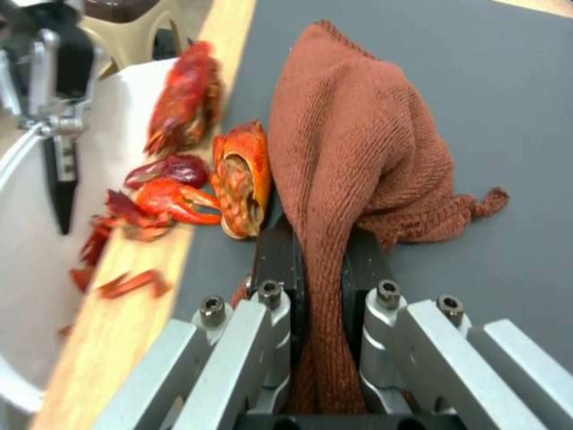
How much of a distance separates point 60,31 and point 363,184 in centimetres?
27.6

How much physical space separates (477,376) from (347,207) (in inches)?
2.08

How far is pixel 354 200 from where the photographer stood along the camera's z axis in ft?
0.335

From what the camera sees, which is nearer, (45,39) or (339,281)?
(339,281)

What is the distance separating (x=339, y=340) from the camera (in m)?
0.097

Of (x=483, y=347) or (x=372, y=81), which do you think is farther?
(x=372, y=81)

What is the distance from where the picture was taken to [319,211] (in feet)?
0.337

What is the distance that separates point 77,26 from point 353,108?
262mm

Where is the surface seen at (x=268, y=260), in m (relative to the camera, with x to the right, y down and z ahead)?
(-0.007, 0.011, 0.102)

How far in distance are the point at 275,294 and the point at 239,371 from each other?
0.026 m

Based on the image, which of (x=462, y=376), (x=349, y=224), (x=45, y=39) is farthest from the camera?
(x=45, y=39)

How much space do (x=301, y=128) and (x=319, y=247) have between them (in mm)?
41

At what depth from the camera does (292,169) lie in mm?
118

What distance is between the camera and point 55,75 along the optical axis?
0.245 m

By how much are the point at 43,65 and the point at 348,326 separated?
290 millimetres

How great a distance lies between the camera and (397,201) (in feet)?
0.426

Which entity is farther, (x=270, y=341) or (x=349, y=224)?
(x=349, y=224)

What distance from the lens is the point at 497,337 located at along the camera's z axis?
71 millimetres

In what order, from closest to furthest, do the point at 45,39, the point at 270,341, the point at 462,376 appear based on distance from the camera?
the point at 462,376
the point at 270,341
the point at 45,39

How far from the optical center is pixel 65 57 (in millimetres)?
241

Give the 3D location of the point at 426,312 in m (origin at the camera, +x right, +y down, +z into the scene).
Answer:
(0.035, 0.018, 0.075)

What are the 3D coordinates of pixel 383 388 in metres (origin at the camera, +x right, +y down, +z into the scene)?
(0.030, 0.040, 0.093)

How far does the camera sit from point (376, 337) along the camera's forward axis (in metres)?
0.086
